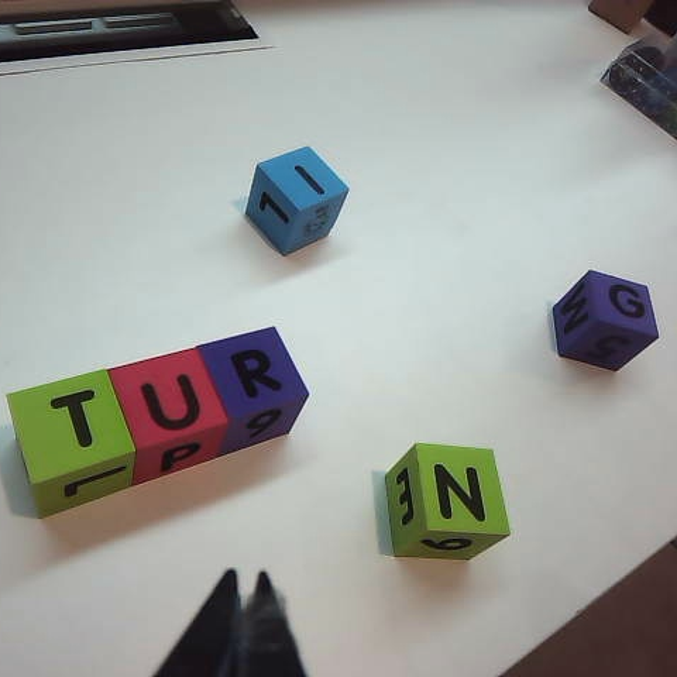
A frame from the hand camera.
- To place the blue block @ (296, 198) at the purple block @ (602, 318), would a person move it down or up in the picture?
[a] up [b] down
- b
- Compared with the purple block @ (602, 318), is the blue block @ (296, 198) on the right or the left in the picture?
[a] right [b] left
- b
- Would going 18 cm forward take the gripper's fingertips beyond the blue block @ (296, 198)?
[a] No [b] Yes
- a
